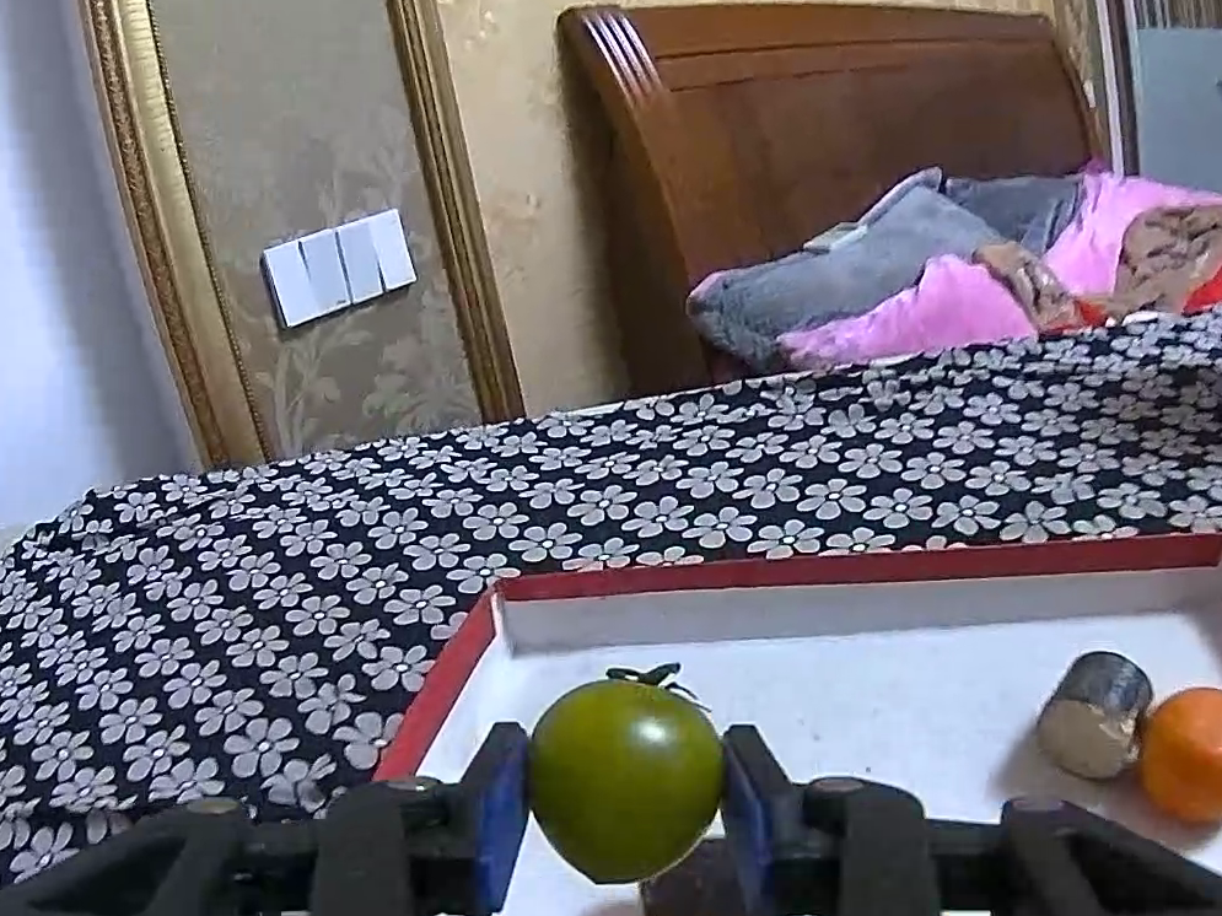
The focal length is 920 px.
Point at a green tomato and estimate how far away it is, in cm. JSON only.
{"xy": [624, 782], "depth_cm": 12.9}
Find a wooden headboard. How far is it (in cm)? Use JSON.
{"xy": [747, 129], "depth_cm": 130.0}
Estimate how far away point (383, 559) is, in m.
0.506
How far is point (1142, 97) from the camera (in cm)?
286.2
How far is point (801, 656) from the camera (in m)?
0.354
